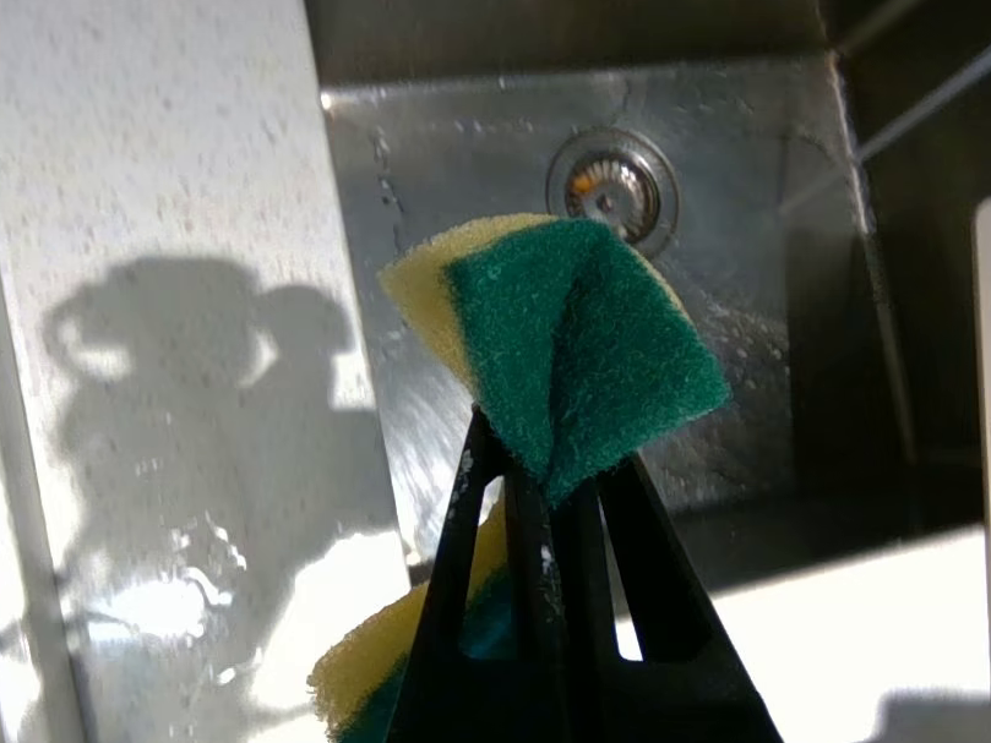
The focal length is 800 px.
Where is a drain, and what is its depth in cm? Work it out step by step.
Pixel: (610, 178)
Edges: (555, 157), (676, 211)
Apparent size = √((676 − 555)² + (211 − 157)²) = 133 px
Physical size ≈ 11.1 cm
Distance = focal length × physical size / apparent size = 800 × 11.1 / 133 = 66.8 cm
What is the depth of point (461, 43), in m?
0.56
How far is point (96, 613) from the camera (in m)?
0.34
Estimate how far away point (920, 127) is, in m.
0.62
